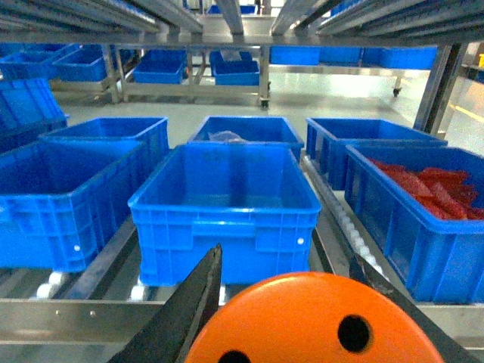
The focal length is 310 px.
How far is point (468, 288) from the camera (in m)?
0.518
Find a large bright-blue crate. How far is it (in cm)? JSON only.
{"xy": [244, 198], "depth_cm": 91.1}
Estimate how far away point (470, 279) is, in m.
0.507
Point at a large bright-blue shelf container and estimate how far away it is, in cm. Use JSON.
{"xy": [54, 177], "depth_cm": 93.5}
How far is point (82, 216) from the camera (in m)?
0.564
